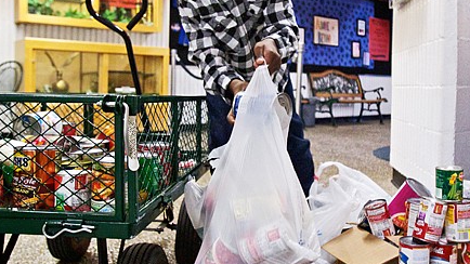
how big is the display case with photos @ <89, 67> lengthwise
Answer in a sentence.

My estimate is 4.5 feet.

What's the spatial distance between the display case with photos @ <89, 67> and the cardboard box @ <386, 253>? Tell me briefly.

Roughly 13.6 feet.

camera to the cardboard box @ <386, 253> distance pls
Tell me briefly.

Depth: 4.2 feet.

